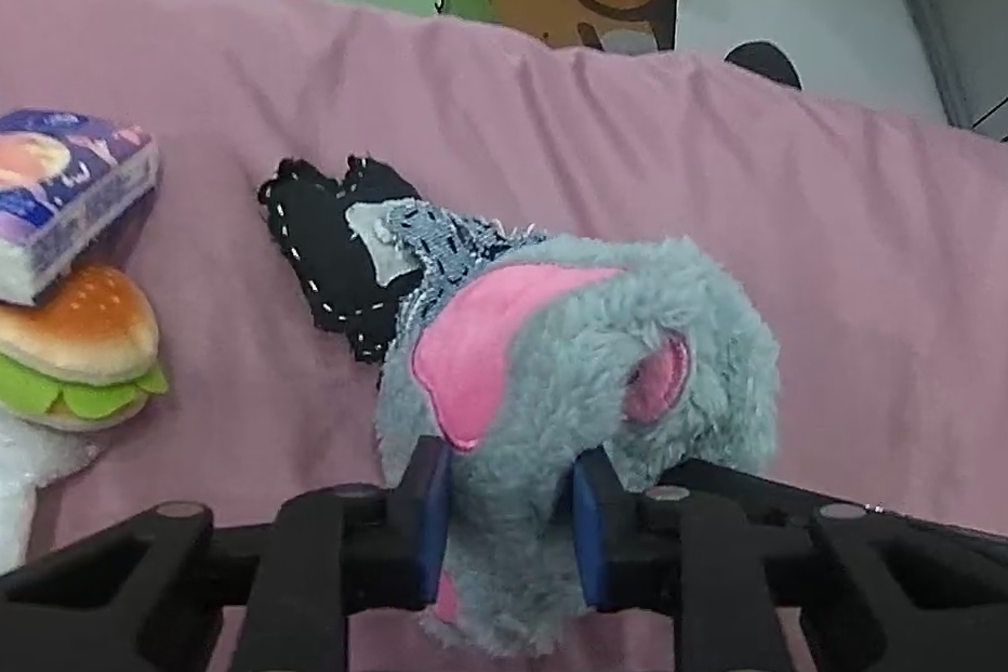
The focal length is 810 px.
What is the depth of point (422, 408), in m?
0.156
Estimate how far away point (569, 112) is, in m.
0.272
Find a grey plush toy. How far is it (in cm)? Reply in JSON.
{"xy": [535, 352], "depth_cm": 14.1}
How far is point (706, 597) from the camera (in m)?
0.076
